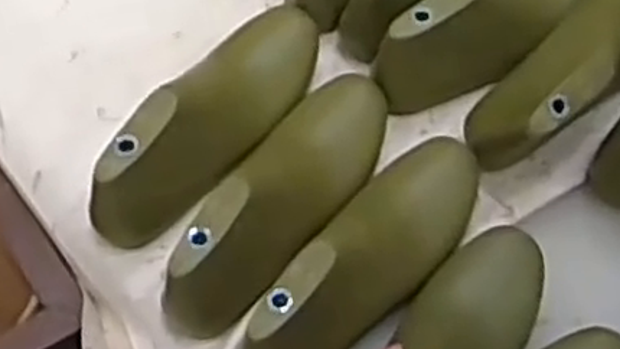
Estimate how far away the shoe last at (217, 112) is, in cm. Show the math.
Endpoints: (93, 227), (311, 18)
True span ≈ 22.4 cm
Apparent span = √((311 − 93)² + (227 − 18)²) = 302 px
Focal length ≈ 990 px
Depth = focal length × true span / apparent span = 990 × 22.4 / 302 = 73.4 cm
